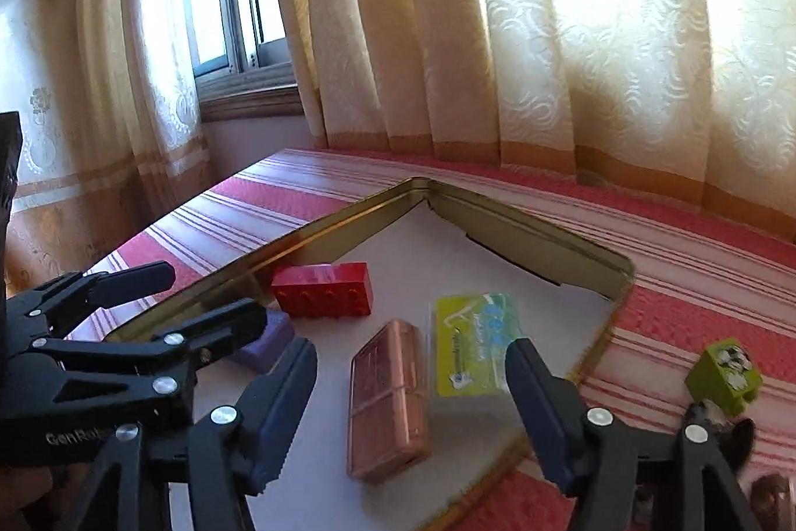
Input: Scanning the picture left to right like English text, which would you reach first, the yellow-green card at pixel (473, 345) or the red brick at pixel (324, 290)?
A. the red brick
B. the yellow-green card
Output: A
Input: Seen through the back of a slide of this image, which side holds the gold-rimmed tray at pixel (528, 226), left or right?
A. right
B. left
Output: B
